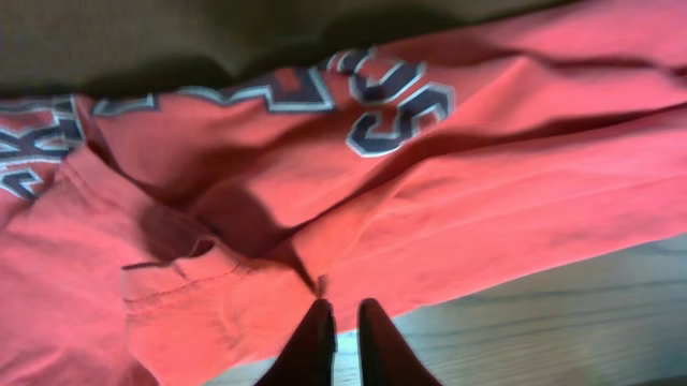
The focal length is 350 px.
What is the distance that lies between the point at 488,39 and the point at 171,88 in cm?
15.5

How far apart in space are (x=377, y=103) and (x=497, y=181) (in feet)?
0.258

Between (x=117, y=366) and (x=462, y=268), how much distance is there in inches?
8.55

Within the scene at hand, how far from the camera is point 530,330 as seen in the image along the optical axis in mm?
245

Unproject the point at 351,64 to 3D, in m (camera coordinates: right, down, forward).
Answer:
(0.002, -0.059, 0.160)

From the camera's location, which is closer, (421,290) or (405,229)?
(405,229)

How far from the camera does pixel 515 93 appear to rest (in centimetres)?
17.5

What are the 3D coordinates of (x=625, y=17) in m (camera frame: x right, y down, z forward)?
(0.140, -0.088, 0.173)

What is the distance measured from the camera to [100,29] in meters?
0.152

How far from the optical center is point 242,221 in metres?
0.169

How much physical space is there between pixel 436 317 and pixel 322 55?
6.97 inches

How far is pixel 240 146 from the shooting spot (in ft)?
0.531

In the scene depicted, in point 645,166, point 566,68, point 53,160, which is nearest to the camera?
point 53,160

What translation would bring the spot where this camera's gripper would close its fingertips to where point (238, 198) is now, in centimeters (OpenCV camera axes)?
(-5.0, -3.1, 6.9)

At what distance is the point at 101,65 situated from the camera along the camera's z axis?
15.7 cm

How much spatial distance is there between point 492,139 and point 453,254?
71mm

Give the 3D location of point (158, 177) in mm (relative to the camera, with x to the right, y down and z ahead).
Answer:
(-89, -7, 162)

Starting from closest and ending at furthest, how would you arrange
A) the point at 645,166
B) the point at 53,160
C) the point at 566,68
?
the point at 53,160
the point at 566,68
the point at 645,166

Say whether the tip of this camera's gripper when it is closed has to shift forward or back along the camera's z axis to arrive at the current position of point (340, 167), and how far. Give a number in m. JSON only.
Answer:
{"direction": "forward", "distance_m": 0.066}

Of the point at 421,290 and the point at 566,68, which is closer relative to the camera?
the point at 566,68

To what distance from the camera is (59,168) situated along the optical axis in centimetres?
15.5

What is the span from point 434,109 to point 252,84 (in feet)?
0.275

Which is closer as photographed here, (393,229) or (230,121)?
(230,121)

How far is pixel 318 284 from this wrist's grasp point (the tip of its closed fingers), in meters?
0.104

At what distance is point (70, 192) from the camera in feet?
0.517

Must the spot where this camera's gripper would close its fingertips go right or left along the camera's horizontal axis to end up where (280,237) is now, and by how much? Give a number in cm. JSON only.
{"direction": "left", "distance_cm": 3.3}

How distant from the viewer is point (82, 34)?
152mm
